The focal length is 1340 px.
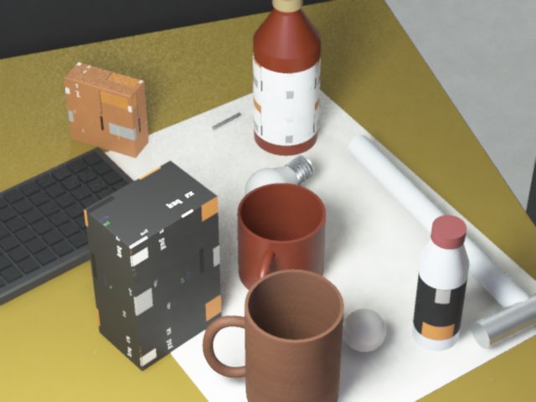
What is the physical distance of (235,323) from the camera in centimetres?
112.2

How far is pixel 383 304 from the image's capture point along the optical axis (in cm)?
126.8

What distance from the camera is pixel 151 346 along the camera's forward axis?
119.4 centimetres

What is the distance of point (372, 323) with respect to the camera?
1199mm

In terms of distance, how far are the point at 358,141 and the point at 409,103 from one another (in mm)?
119

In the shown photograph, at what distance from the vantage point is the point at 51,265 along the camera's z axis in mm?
1285

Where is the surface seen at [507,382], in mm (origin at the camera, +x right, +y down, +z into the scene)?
(216, 163, 1200)

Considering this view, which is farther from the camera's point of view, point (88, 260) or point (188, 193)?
point (88, 260)

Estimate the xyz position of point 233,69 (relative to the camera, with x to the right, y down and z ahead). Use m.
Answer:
(-0.040, -0.151, 1.541)

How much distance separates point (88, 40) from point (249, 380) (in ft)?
2.420

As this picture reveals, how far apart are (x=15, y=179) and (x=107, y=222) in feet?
1.018

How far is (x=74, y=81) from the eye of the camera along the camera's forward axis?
1.387 metres

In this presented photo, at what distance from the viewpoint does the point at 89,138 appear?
56.44 inches

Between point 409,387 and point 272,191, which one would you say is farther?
point 272,191

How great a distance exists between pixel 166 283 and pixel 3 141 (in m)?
0.372

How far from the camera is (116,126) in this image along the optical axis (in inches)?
55.22

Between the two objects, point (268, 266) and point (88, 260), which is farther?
point (88, 260)
